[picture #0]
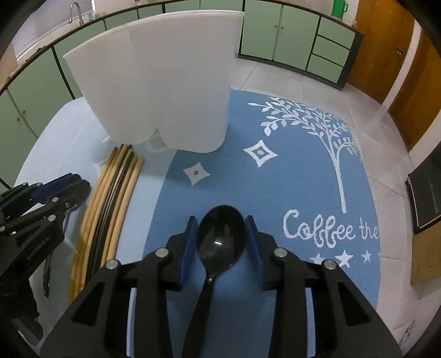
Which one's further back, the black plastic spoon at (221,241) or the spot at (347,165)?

spot at (347,165)

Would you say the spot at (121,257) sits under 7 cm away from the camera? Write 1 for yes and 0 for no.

0

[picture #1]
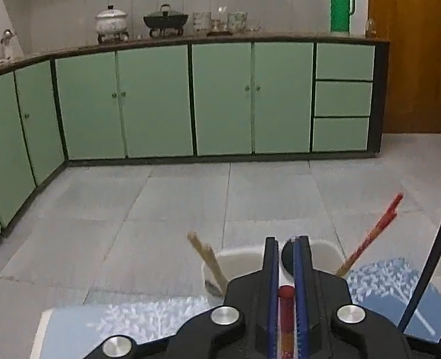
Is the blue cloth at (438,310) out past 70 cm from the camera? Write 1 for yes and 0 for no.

0

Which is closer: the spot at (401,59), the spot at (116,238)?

spot at (116,238)

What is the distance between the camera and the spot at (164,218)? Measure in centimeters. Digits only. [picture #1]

166.5

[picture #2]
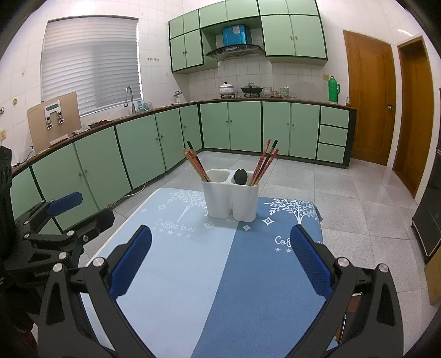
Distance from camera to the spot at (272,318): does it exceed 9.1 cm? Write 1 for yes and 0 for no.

1

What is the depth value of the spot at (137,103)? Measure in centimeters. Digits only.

191.2

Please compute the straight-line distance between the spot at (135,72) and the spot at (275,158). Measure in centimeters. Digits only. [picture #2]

226.5

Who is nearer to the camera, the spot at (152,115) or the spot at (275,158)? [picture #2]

spot at (152,115)

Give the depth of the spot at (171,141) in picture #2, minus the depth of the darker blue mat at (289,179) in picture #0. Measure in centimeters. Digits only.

179.1

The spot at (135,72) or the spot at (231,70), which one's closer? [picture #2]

spot at (135,72)

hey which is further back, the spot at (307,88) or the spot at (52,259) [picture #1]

spot at (307,88)

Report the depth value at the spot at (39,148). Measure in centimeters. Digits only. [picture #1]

190.1

